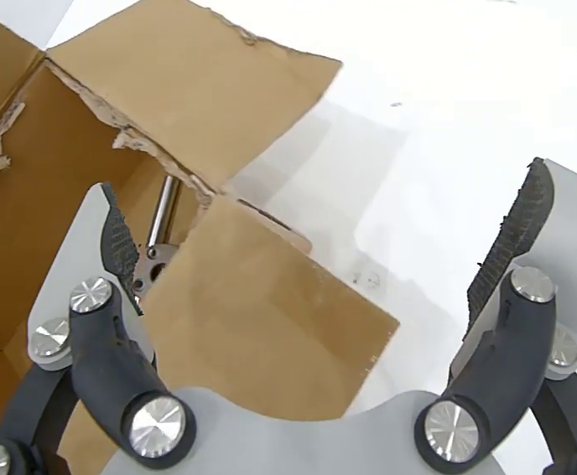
### Which is farther out, the surface at <125, 85> or the surface at <234, 140>?
The surface at <125, 85>

### What's the camera's distance to the surface at <283, 90>?
264 millimetres

### depth of the surface at <434, 79>
360 millimetres

### In three-dimensional space, how far apart are the surface at <515, 405> and the surface at <434, 79>?
355 millimetres

### How far into the scene is the surface at <366, 242>, counting from the camera?
358 millimetres

### For this image, is the camera closer to the surface at <515, 405> or not, when compared with the surface at <156, 56>? (yes/no)
Yes

### Q: distance between the surface at <156, 56> and the surface at <234, 140>?
117 millimetres

### What is the direct line distance between the surface at <125, 85> and the surface at <283, 90>?
122 millimetres

